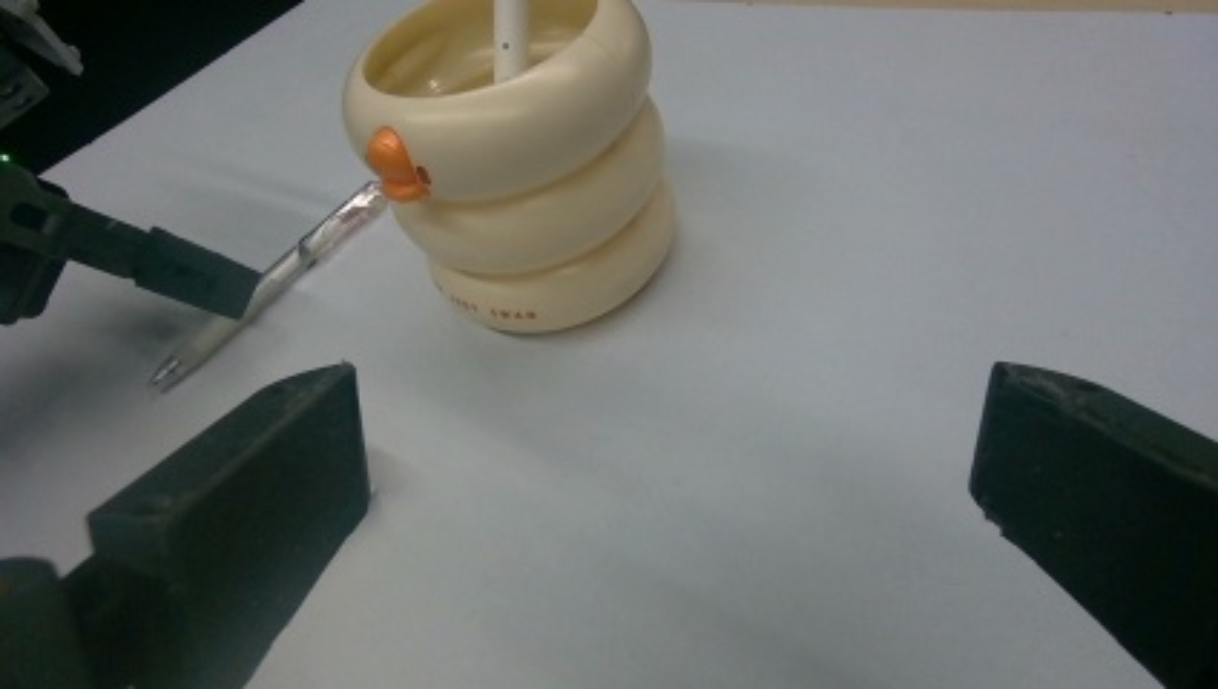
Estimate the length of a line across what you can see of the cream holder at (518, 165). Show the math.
Actual size ~ 9.0 cm
Edge pixels: (382, 180), (661, 143)
Apparent size = sqrt((661 - 382)**2 + (180 - 143)**2) = 281 px
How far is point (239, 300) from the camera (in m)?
0.261
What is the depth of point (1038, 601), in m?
0.154
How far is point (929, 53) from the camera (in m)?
0.304
